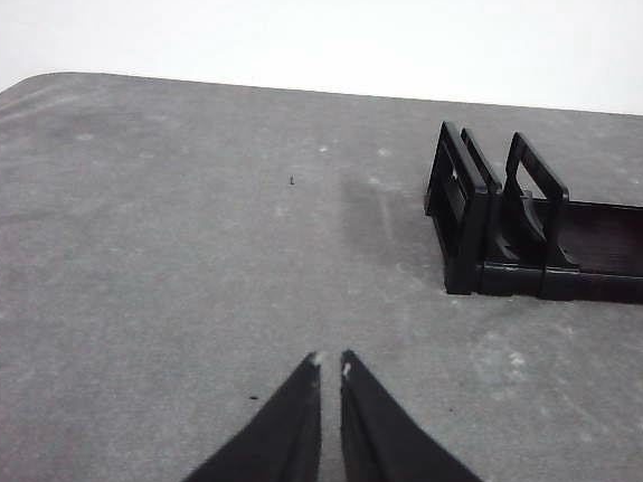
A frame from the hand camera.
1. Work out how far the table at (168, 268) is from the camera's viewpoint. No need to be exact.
About 343 mm.
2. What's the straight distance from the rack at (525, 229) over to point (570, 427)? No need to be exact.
About 159 mm.
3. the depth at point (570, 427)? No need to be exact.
About 254 mm.
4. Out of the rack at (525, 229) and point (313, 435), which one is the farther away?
The rack at (525, 229).
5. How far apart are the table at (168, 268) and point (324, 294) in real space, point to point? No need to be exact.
About 107 mm.
